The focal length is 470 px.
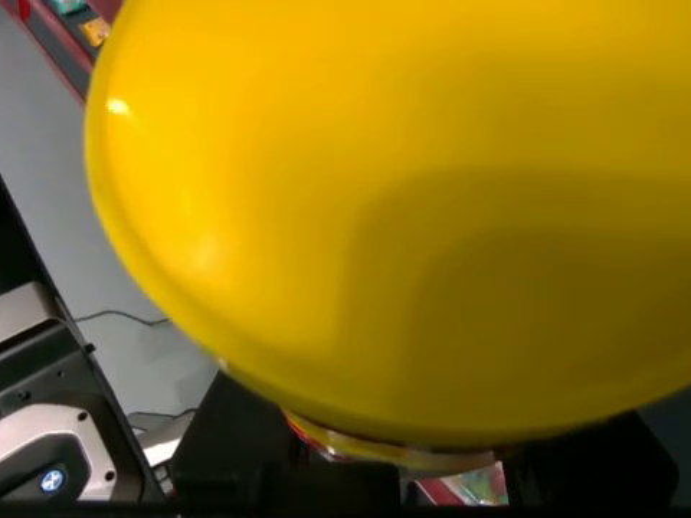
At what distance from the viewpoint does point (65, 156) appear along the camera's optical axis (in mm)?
1593

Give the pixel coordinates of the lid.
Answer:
(444, 202)

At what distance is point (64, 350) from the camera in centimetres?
47.0

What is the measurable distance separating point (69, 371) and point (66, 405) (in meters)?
0.035

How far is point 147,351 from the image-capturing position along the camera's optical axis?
4.288 ft

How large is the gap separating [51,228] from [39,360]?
1197mm

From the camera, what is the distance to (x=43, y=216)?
4.875ft

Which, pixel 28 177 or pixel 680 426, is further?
pixel 28 177

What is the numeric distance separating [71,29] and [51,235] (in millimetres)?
625

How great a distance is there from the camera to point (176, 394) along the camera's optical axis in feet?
4.096

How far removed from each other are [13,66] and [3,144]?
0.339 m

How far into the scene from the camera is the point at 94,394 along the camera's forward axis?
1.477 feet

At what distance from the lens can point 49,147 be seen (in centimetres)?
160.3

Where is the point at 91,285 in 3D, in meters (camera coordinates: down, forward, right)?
(0.078, 1.392, -0.734)

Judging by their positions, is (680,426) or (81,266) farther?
(81,266)

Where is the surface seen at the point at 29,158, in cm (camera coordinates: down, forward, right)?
(-32.8, 157.8, -103.4)

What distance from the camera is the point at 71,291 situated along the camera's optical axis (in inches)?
54.54
